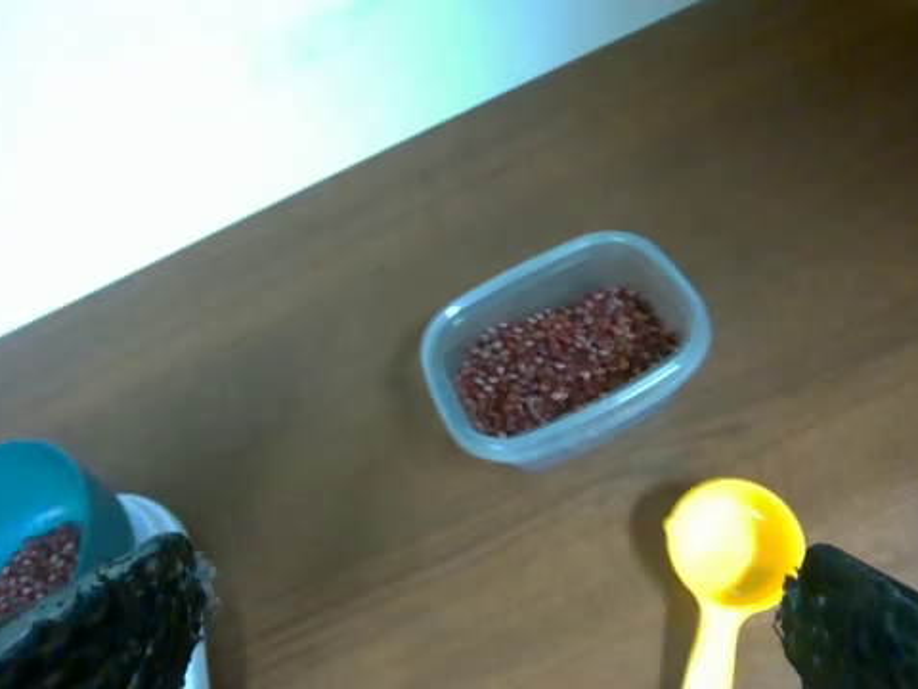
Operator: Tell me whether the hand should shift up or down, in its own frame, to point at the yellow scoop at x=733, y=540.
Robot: down
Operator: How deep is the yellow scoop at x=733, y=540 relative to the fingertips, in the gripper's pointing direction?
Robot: 0.189 metres
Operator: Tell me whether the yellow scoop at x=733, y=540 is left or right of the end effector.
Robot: right
